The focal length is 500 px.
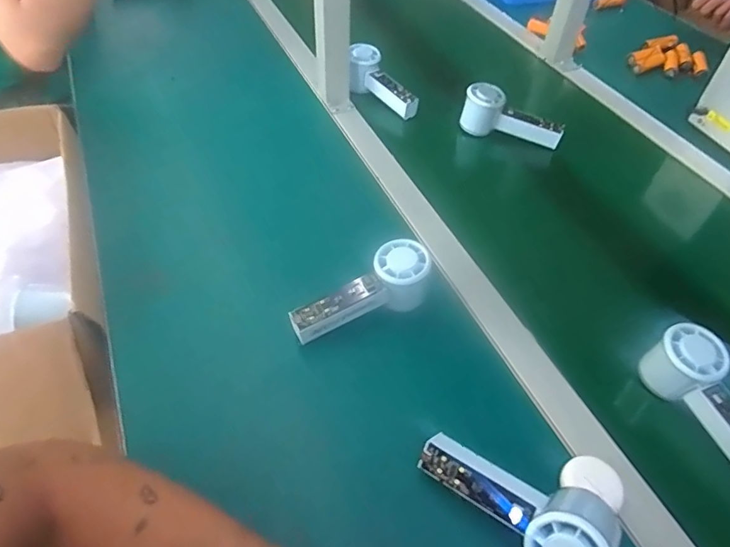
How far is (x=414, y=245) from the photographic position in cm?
51.4

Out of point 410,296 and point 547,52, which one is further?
point 547,52

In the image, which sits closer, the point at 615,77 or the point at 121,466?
the point at 121,466

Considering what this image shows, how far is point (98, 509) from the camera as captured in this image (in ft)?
1.144

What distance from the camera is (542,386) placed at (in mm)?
526

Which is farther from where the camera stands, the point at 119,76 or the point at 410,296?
the point at 119,76

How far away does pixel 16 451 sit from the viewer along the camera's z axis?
1.210 feet

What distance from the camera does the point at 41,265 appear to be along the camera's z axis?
0.664 metres

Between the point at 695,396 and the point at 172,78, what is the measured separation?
2.892ft

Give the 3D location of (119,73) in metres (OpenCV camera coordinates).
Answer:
(-0.406, -0.334, 0.847)

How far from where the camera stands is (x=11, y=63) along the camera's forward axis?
37.03 inches

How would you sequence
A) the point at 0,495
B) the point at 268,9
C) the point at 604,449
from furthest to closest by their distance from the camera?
the point at 268,9 > the point at 604,449 > the point at 0,495

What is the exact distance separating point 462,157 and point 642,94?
386 millimetres

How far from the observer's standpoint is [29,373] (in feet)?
1.555

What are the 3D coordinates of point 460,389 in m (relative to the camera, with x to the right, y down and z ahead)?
(0.106, 0.125, 0.548)

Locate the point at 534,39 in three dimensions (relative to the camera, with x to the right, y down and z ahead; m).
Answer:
(0.338, -0.465, 0.969)

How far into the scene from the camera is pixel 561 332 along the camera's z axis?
1.154 metres

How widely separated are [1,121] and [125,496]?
0.581 meters

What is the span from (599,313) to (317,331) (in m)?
0.838

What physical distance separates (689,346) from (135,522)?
0.471 metres

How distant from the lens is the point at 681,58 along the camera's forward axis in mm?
885

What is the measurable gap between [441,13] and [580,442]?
3.551ft

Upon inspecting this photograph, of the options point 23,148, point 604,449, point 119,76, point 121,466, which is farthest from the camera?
point 119,76
